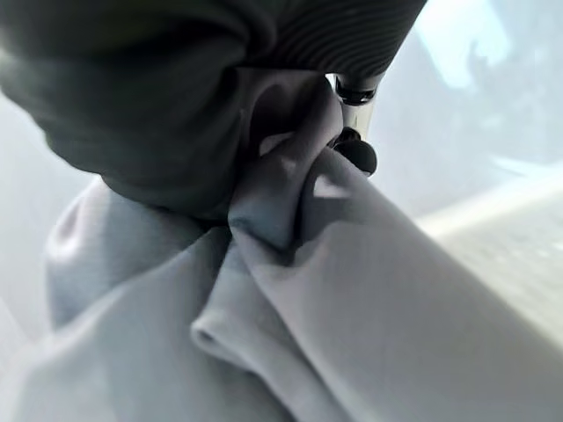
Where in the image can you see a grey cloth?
(335, 289)

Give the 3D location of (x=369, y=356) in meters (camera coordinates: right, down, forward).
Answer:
(0.026, 0.033, 0.070)

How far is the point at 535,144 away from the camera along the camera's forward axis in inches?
13.92

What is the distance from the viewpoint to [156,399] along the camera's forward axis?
2.86 inches

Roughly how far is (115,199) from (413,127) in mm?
432

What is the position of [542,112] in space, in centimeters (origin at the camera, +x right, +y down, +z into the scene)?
(34.7, -14.1, 34.3)

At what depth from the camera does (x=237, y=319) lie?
75mm

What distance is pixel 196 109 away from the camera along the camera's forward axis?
0.060 m

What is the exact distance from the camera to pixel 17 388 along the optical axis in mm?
78

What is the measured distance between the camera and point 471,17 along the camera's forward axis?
34.8 cm

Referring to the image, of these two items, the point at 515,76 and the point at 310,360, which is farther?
the point at 515,76

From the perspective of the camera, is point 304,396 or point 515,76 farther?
point 515,76

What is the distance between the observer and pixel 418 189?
16.53 inches

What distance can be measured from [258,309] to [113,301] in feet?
0.150

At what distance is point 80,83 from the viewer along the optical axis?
0.053 metres

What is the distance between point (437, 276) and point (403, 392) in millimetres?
33

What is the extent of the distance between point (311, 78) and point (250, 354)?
8.7 cm
